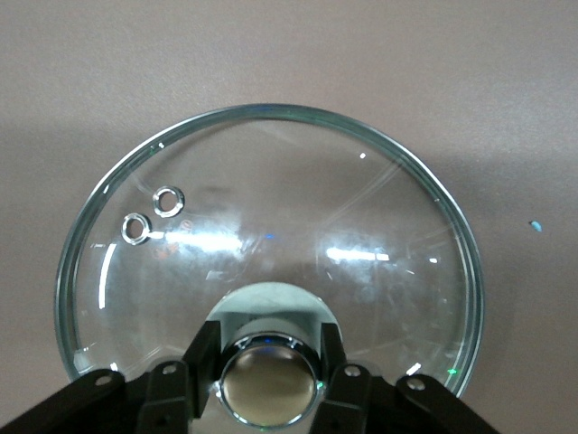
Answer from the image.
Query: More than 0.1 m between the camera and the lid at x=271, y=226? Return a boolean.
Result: true
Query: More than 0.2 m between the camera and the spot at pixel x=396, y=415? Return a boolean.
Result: false
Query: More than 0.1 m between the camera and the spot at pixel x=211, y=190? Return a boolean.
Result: true
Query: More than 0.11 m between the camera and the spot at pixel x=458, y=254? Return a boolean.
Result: true
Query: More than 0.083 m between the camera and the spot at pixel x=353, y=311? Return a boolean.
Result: true
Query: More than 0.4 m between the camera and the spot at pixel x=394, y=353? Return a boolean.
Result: false
